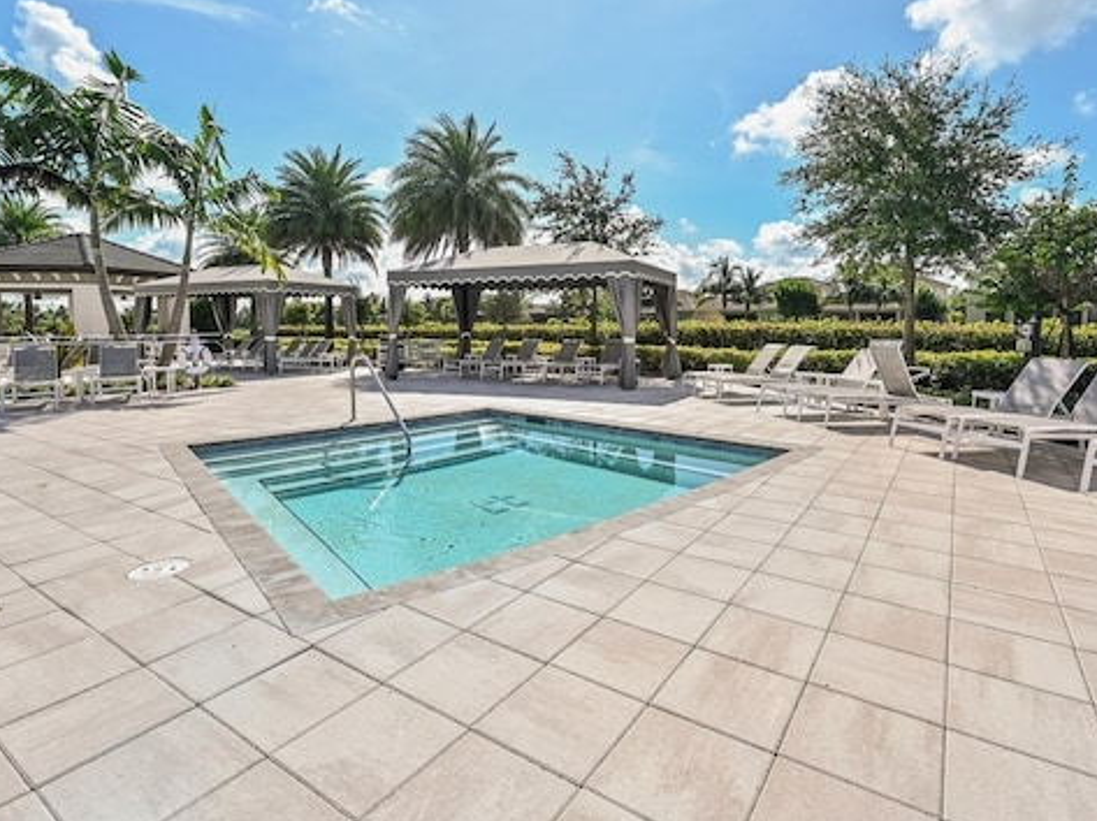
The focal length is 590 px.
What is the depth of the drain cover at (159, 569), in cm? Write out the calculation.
Opposite edges: (127, 575), (191, 564)
Physical size ~ 36.7 cm
Size in pixels = sqrt((191 - 127)**2 + (575 - 564)**2) = 65 px
Depth = focal length * physical size / size in pixels = 590 * 36.7 / 65 = 333.1 cm
